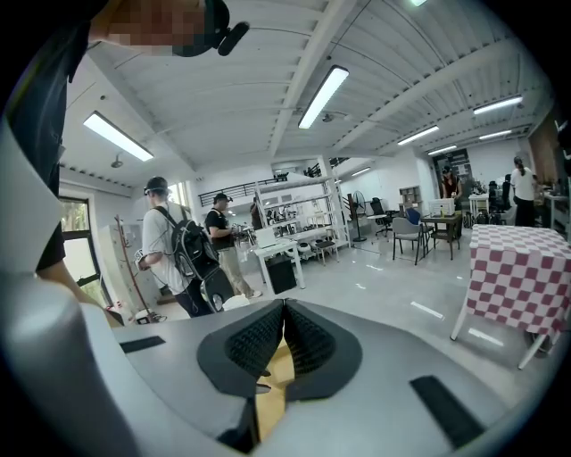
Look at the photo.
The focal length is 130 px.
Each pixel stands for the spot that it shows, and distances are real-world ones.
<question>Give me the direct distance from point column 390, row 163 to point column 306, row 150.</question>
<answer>From point column 390, row 163 to point column 306, row 150 it is 379 centimeters.</answer>
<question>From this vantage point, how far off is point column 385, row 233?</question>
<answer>From where the picture was taken, point column 385, row 233 is about 349 centimeters away.</answer>
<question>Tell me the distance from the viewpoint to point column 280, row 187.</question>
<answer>The distance from the camera to point column 280, row 187 is 304 centimeters.</answer>
